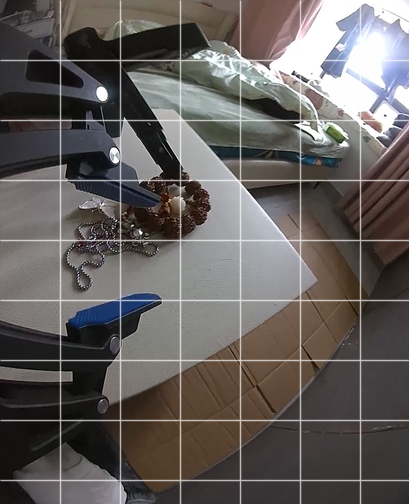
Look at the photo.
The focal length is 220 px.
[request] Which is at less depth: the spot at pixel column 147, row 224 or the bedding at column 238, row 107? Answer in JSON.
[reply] {"value": "spot at pixel column 147, row 224"}
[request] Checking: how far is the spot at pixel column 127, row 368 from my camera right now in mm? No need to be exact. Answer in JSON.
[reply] {"value_mm": 133}
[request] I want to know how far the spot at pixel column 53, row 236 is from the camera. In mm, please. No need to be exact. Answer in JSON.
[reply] {"value_mm": 169}
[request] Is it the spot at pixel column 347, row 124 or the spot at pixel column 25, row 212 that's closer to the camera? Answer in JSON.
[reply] {"value": "spot at pixel column 25, row 212"}
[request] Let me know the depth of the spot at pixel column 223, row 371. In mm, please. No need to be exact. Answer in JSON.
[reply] {"value_mm": 574}
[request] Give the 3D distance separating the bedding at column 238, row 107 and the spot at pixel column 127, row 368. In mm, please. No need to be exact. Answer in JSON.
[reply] {"value_mm": 736}
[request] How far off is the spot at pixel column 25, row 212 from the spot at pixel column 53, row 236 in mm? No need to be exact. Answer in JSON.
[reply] {"value_mm": 51}
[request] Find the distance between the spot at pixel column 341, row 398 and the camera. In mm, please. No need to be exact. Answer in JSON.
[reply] {"value_mm": 402}
